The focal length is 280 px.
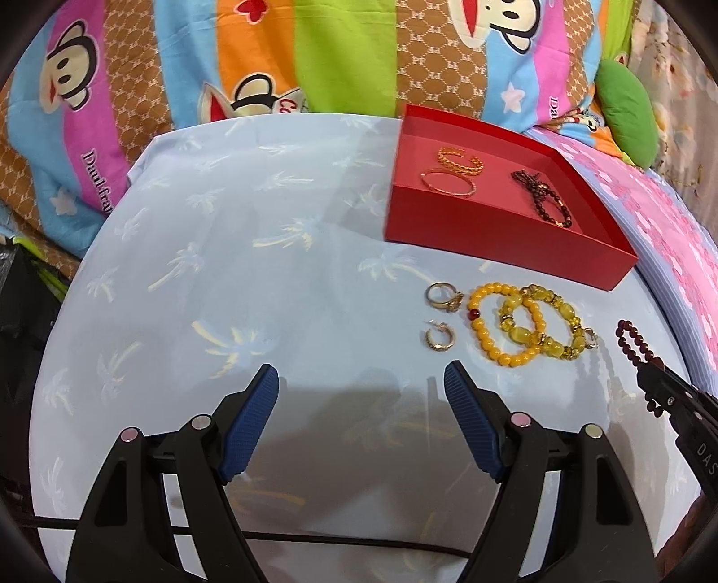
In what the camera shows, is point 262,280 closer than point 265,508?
No

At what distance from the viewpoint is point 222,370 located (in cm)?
14.0

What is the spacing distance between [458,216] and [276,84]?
343mm

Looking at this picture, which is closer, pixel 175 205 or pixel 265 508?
pixel 265 508

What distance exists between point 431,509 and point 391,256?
16.6 cm

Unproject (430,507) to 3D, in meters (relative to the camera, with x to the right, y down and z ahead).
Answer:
(0.035, 0.106, 0.102)

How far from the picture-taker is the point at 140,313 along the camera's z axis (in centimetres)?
15.7

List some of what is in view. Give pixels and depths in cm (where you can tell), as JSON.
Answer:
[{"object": "ring", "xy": [444, 297]}, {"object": "earring", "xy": [440, 340], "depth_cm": 16.0}]

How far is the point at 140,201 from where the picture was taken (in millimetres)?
240

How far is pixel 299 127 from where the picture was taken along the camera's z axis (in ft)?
1.064

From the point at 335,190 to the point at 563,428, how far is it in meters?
0.269

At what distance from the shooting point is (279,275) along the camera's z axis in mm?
185

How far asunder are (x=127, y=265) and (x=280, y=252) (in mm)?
150

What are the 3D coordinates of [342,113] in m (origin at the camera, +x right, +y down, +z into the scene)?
(-0.025, -0.263, 0.349)

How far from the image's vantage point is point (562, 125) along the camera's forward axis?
387 mm

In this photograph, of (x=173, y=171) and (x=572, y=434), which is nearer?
(x=572, y=434)

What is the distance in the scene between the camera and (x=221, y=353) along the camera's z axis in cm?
14.7

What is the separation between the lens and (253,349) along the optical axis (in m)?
0.150
